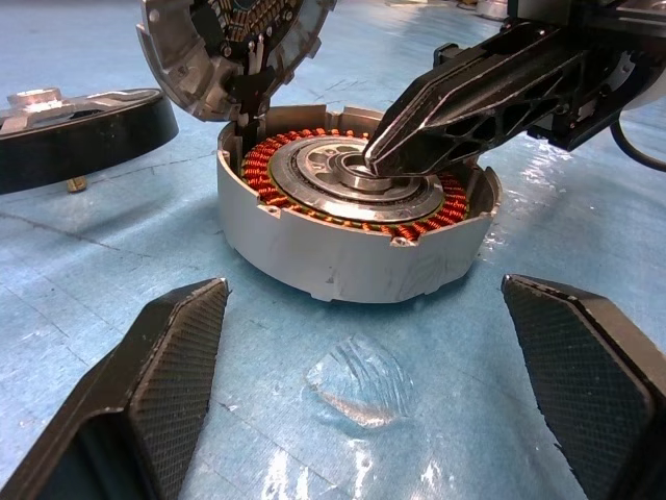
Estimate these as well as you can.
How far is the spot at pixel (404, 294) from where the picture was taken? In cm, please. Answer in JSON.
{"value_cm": 11.5}
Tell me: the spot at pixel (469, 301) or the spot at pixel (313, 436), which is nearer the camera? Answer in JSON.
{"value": "spot at pixel (313, 436)"}
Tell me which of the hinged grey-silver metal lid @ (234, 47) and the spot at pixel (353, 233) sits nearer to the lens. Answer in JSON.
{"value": "spot at pixel (353, 233)"}
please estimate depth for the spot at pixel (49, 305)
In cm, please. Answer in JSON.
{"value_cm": 10.8}
